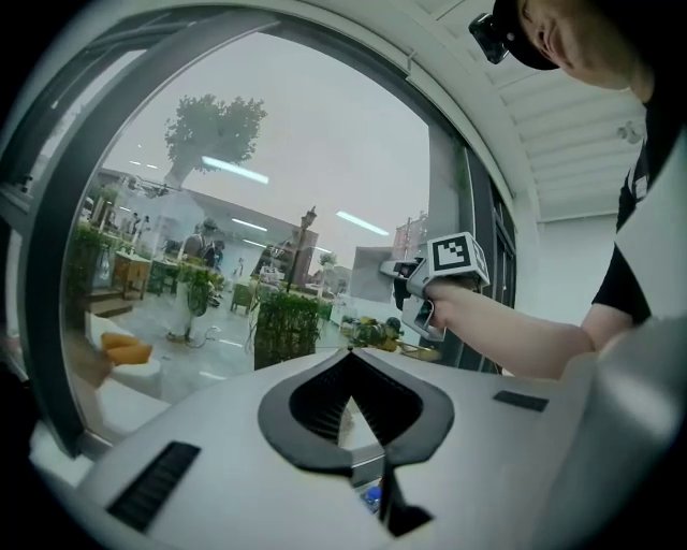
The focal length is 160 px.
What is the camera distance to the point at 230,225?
483 millimetres

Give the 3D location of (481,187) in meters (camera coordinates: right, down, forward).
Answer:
(0.918, -0.568, 0.837)

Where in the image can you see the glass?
(268, 193)

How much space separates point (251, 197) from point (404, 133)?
38.94 inches

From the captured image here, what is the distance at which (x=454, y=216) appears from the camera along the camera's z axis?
96.6 cm

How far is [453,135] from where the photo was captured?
3.147 feet

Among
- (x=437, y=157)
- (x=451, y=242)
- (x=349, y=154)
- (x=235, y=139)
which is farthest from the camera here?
(x=437, y=157)

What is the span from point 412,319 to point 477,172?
4.304 feet

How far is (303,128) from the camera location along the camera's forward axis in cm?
57.4

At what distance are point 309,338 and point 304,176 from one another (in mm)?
627

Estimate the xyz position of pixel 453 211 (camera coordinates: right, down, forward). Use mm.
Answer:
(747, -417, 971)

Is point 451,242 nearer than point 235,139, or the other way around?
point 451,242

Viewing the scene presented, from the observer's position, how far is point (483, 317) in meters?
0.17

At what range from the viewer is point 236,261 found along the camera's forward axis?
1.645 feet

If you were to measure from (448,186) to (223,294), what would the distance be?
4.766 ft

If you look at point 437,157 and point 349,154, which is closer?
point 349,154

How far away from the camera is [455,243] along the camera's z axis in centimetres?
21.2

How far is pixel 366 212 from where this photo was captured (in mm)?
685
